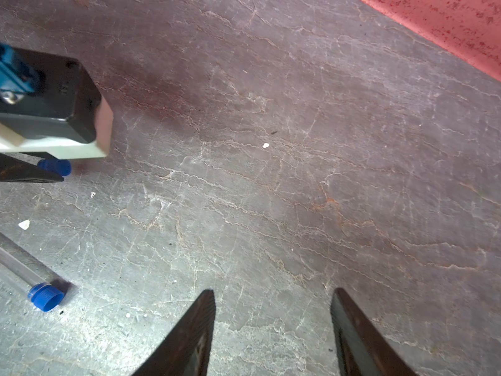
1. sideways move needed to align with the test tube?
left 0.210 m
2. Is the blue stopper located at (45, 296) less than 0.29 m away from the gripper tips or not? Answer yes or no.
yes
3. Tell me the along-axis distance from the gripper's tips to the test tube.
0.065 m
